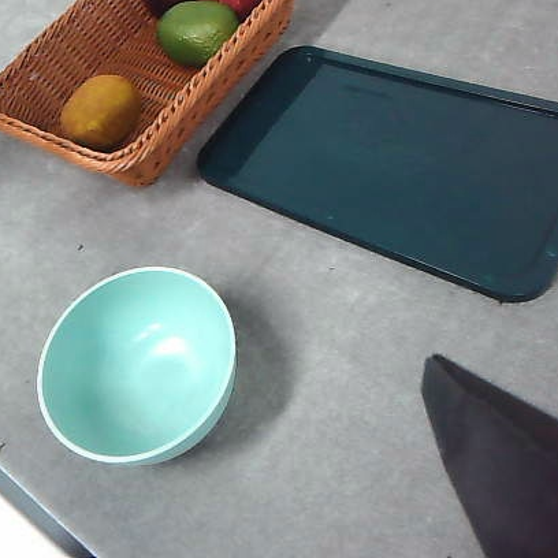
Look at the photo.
So is the tray near 410,168 left of the fingers, or right of them?
A: right
B: left
-> A: right
how much left or right till im lined up with the bowl near 138,365
A: 4 centimeters to the left
B: 4 centimeters to the right
-> A: 4 centimeters to the left
Could you tell me how far to the left or right the yellowish fruit near 103,110 is from the fingers?
A: 7 centimeters to the right
B: 7 centimeters to the left
-> B: 7 centimeters to the left
How far in front of the end effector tip, along its axis, is the yellowish fruit near 103,110?
A: 22 centimeters
B: 40 centimeters
-> B: 40 centimeters
Determine whether the green fruit near 197,30 is within 100 centimeters of the end-effector fingertips.
A: No
B: Yes
-> B: Yes
